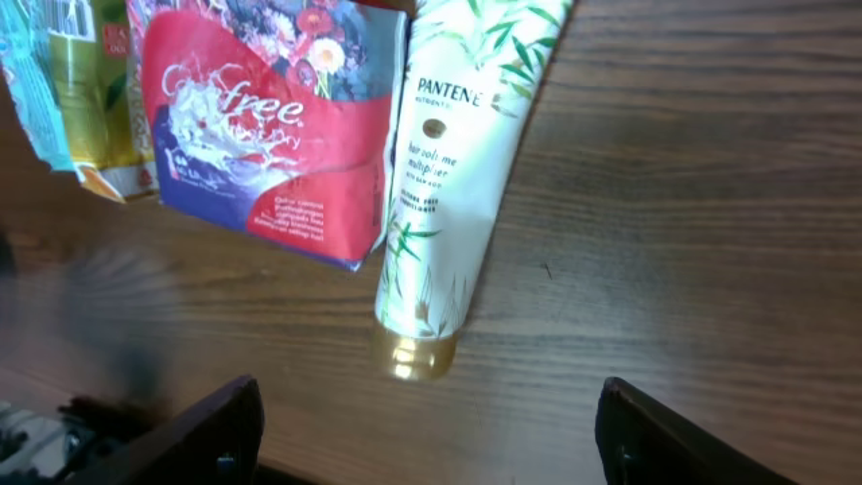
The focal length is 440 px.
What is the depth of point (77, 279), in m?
0.41
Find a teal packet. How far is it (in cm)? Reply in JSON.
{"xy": [24, 62], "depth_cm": 28.8}
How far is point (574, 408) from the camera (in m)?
0.25
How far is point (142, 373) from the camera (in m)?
0.42
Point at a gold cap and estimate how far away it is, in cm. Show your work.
Location: (414, 359)
Edge pixels: (371, 346), (452, 362)
Apparent size = sqrt((452 - 371)^2 + (362 - 346)^2) = 83 px
True size ≈ 4.4 cm
Distance = focal length * true size / apparent size = 440 * 4.4 / 83 = 23.3 cm
